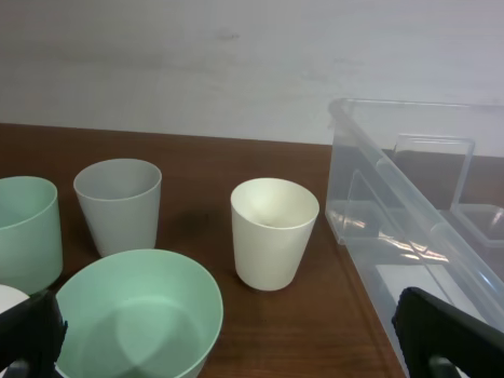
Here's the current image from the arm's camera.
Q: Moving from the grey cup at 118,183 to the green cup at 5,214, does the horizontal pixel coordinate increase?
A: No
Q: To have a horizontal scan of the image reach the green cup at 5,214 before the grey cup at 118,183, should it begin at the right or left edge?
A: Left
